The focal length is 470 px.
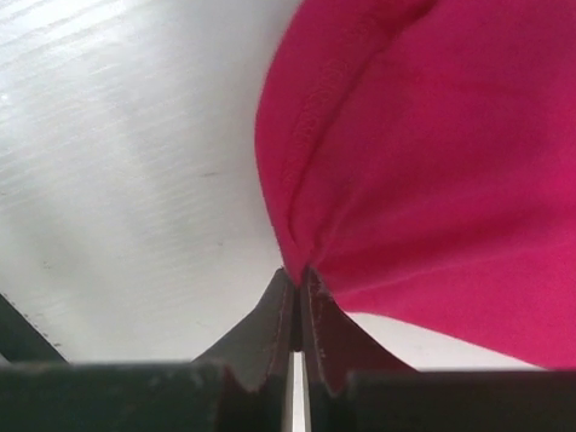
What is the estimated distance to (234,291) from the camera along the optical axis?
17.6cm

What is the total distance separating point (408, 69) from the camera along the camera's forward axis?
0.418 ft

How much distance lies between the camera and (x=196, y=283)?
0.17 metres

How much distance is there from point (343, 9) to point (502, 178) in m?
0.07

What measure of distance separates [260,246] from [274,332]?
7.5 cm

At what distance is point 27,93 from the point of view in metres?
0.13

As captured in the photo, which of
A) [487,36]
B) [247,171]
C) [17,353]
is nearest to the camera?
[487,36]

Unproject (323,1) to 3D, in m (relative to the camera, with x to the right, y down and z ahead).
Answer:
(0.009, -0.054, 0.119)

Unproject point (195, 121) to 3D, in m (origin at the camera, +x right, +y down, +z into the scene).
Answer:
(-0.027, -0.027, 0.137)

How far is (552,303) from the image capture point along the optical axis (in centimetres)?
18.0

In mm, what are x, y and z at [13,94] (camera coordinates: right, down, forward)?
(-75, -33, 129)

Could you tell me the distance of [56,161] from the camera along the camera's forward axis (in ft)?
0.46

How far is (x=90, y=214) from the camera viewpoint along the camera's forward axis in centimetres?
15.2

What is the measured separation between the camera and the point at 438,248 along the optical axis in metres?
0.16

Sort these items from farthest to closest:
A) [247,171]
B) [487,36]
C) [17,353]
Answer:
1. [17,353]
2. [247,171]
3. [487,36]

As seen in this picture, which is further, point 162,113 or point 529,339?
point 529,339

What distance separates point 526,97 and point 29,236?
160mm

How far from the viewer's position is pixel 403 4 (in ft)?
0.39

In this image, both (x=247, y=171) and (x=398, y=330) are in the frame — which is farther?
(x=398, y=330)

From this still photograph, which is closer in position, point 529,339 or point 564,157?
point 564,157

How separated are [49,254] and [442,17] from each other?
0.14 m

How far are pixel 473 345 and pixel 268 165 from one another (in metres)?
0.13

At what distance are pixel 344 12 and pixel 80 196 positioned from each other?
0.10 m
